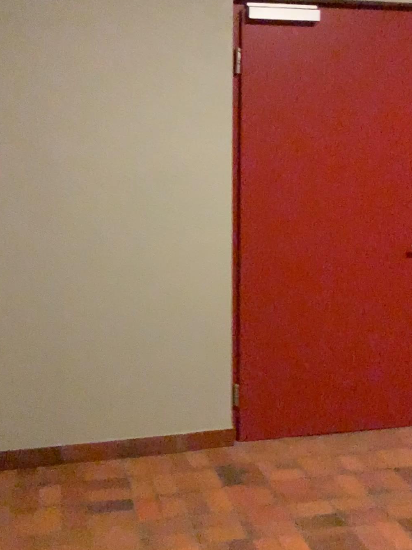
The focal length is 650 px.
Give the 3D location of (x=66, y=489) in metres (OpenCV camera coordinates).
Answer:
(-0.61, 0.94, 2.86)

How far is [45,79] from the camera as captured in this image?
2866 millimetres

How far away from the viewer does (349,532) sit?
2.56 m

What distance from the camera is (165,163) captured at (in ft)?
10.0

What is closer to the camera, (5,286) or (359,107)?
(5,286)

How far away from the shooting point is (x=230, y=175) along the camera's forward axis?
3145 mm

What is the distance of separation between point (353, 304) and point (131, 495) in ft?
4.88

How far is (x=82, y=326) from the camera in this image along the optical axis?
10.2 ft

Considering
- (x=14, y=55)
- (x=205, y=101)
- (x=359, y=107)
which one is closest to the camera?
(x=14, y=55)

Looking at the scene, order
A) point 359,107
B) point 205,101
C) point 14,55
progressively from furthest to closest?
point 359,107
point 205,101
point 14,55

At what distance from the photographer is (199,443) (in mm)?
3316

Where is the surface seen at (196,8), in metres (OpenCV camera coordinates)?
(-0.04, -1.20, 2.96)

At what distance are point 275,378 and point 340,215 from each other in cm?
91

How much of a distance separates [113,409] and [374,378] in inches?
55.6

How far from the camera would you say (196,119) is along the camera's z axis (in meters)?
3.05

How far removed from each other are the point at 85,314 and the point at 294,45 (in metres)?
1.62

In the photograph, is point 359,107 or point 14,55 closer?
point 14,55

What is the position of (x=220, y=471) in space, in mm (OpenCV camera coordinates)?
(69, 917, 3058)

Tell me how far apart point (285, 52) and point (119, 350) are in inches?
64.4

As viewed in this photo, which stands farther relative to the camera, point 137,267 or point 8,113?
point 137,267

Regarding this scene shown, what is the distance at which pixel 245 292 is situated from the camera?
329 centimetres

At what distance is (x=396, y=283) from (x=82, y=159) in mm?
1748

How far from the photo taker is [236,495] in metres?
2.84
